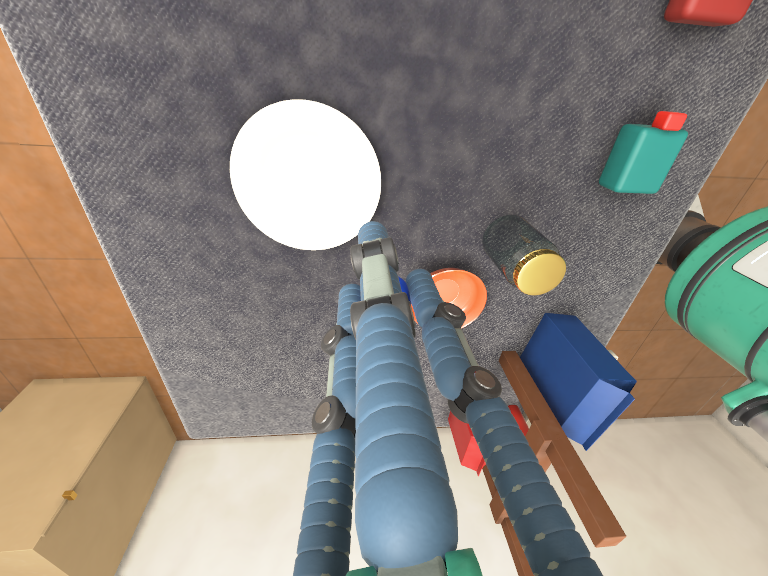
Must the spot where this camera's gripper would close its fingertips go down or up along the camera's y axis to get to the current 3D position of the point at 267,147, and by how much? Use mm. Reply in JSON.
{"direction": "up", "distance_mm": 232}

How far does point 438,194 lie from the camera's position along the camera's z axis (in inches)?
24.66

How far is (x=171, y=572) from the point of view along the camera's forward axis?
5.193ft

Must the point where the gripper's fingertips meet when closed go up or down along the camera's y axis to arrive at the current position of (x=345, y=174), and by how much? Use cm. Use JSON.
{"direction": "up", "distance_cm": 20.1}

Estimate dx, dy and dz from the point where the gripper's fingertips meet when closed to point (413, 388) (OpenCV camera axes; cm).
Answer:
(0.6, 2.3, -11.1)

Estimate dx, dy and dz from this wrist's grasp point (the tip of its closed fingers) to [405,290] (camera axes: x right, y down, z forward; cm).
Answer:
(1.2, 0.4, -0.1)

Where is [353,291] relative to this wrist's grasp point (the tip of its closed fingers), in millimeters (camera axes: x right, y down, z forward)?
(-17, 5, 6)

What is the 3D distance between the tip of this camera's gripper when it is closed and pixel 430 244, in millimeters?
526

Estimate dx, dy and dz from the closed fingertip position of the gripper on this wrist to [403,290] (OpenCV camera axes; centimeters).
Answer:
(1.1, 0.4, -0.3)

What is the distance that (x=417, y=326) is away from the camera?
2.657ft

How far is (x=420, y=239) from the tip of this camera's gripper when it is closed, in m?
0.516

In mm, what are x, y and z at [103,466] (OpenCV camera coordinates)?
(-1271, 809, 1474)

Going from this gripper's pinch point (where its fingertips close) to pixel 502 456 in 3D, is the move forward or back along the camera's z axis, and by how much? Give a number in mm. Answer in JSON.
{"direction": "back", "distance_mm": 74}

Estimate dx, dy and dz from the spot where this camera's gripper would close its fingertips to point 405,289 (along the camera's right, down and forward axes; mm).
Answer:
(12, 4, -1)

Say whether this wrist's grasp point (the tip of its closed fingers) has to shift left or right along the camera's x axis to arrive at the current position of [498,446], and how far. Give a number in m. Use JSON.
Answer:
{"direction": "right", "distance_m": 0.037}

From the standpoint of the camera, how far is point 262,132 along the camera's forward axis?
525mm

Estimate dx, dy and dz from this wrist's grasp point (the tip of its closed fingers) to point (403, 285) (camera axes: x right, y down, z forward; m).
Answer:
(0.011, 0.002, 0.001)
